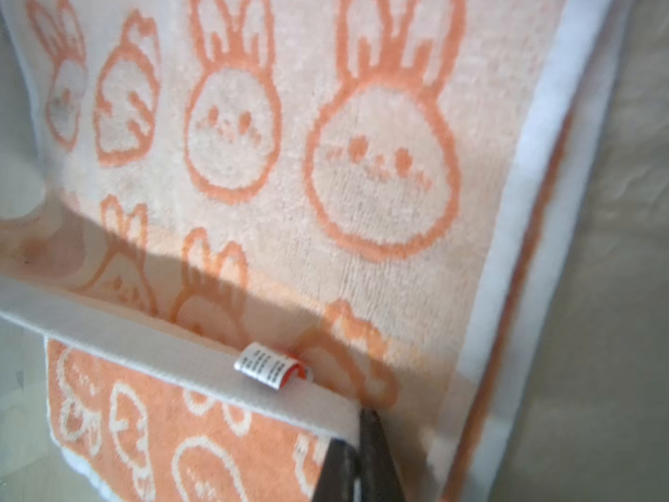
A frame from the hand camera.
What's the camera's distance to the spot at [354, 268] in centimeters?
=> 9.7
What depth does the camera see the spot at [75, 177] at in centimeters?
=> 17.4
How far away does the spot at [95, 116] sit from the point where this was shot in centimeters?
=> 15.7
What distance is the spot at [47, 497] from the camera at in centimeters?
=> 27.2
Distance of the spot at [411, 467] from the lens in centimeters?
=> 9.5
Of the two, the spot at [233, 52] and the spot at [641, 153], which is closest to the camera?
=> spot at [641, 153]
